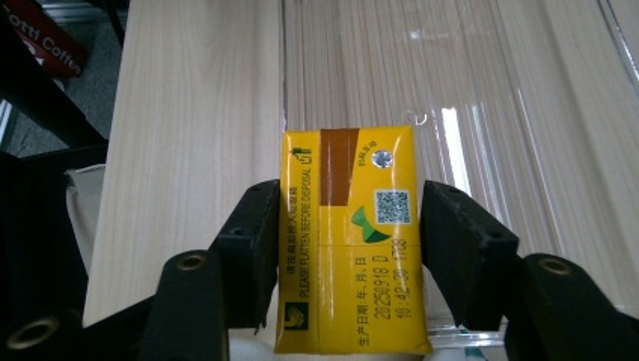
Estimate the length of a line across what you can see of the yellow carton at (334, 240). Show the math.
True size ~ 3.3 cm
Opposite edges: (279, 240), (419, 240)
Size in the image = 419 - 279 = 140 px
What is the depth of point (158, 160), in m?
0.228
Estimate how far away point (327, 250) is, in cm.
8.9
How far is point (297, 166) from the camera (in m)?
0.087
